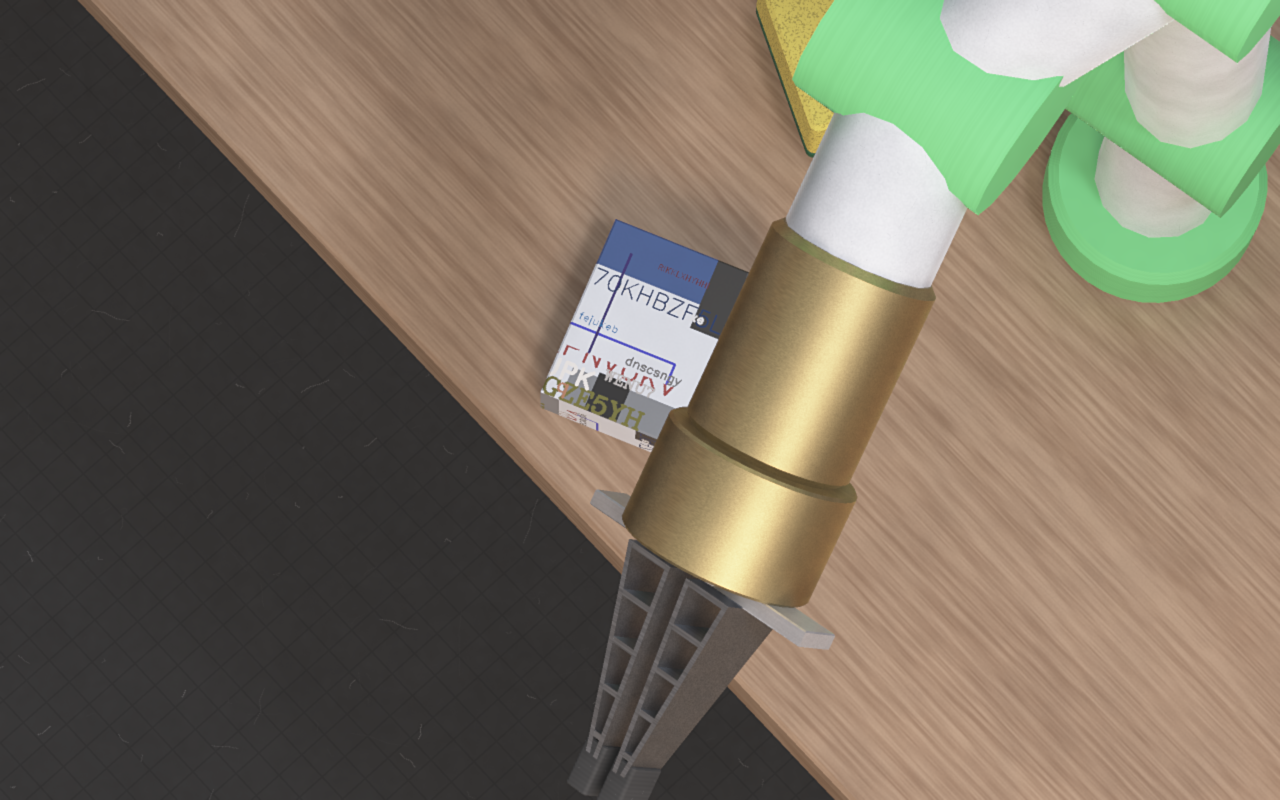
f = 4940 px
<question>Checking: how far is the surface at (774, 39) from the box at (640, 335)?</question>
<answer>approx. 0.14m</answer>
<question>how far away is the box at (640, 335) from the camera in this shot</question>
<answer>approx. 2.04m</answer>
<question>How far away from the viewer does the surface at (120, 475) sit?</question>
<answer>approx. 3.02m</answer>
<question>How far away from the viewer does the surface at (26, 184) sit?</question>
<answer>approx. 3.07m</answer>
<question>How far does the surface at (674, 363) lie from the point of view of this shot?</question>
<answer>approx. 2.04m</answer>
<question>Tell me how far into the scene the surface at (774, 39) sits, measured from the camera.</question>
<answer>approx. 2.08m</answer>
